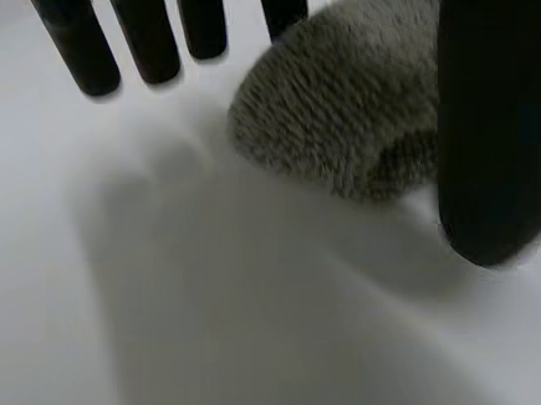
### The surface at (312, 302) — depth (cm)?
Around 20.2 cm.

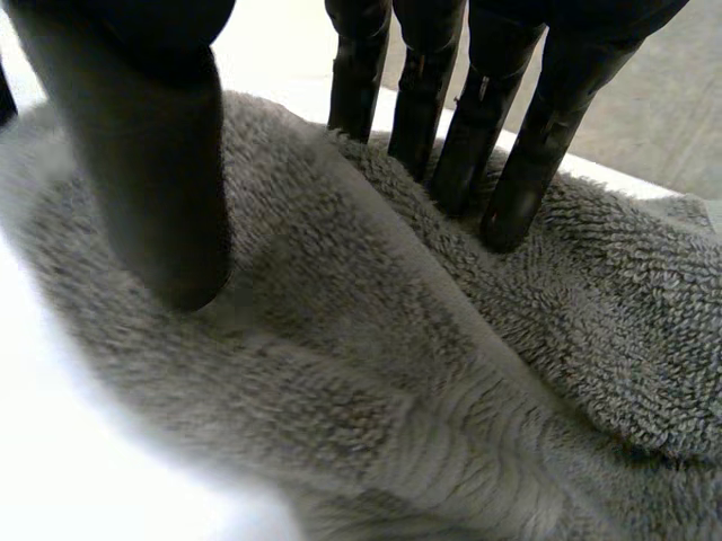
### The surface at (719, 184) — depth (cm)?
Around 51.0 cm.

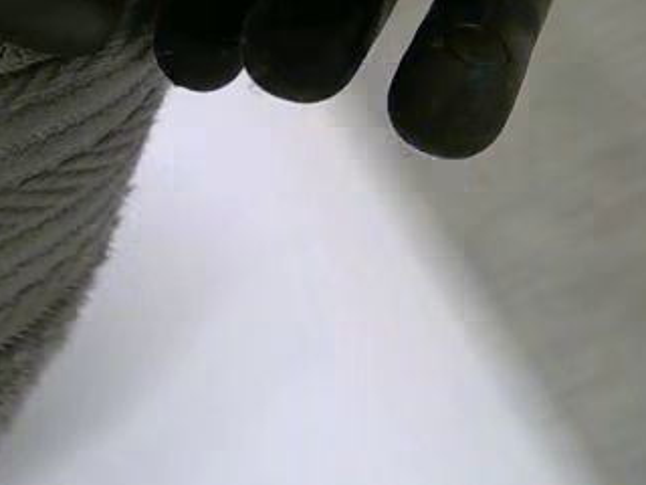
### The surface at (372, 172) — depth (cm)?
Around 65.2 cm.

